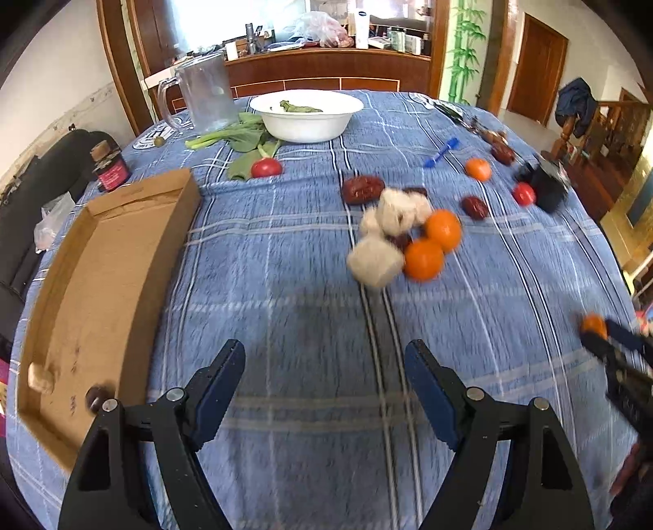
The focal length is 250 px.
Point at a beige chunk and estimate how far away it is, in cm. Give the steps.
Pixel: (375, 260)
Endpoints: (357, 244), (392, 279)
Apparent size = sqrt((392 - 357)**2 + (279 - 244)**2) = 49 px
Physical size ~ 3.4 cm
Distance = focal length * physical size / apparent size = 250 * 3.4 / 49 = 17.3 cm
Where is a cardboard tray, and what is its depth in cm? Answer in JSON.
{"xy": [125, 256], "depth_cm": 20.6}
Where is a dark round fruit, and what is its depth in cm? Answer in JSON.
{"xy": [472, 205], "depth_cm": 21.2}
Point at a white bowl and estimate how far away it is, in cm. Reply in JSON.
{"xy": [298, 127], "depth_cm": 26.5}
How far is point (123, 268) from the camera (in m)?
0.20
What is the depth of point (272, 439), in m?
0.12
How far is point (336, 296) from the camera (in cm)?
17.8
